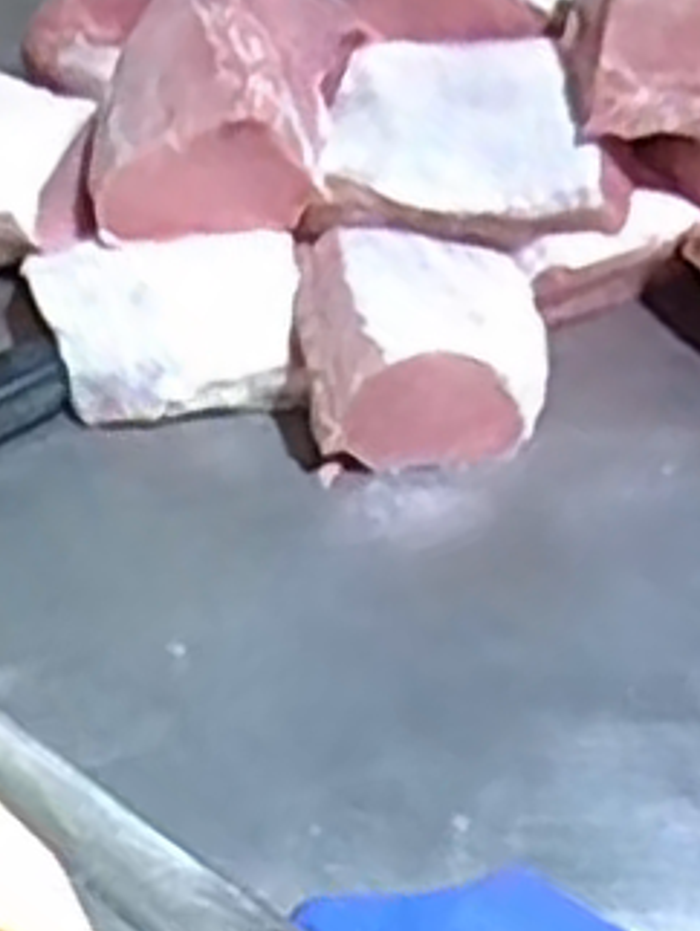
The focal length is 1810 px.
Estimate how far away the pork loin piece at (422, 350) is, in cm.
89.0
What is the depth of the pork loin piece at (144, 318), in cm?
90.7
